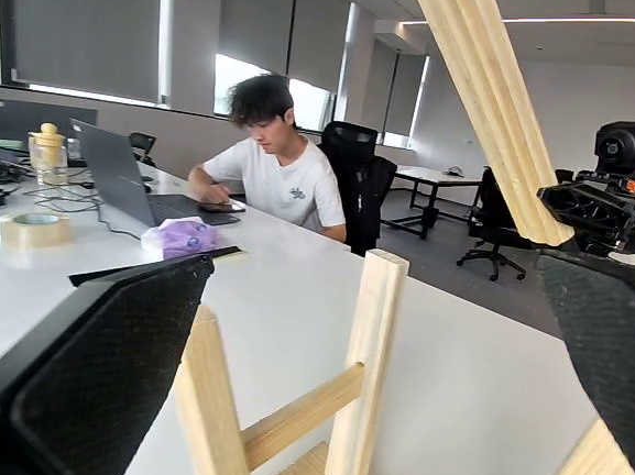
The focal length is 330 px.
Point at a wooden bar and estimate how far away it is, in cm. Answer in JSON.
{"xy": [286, 426], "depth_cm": 22.2}
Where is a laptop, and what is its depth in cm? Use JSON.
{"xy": [146, 209], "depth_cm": 79.6}
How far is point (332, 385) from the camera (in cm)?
25.8
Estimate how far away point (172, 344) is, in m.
0.076
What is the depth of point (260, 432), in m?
0.210
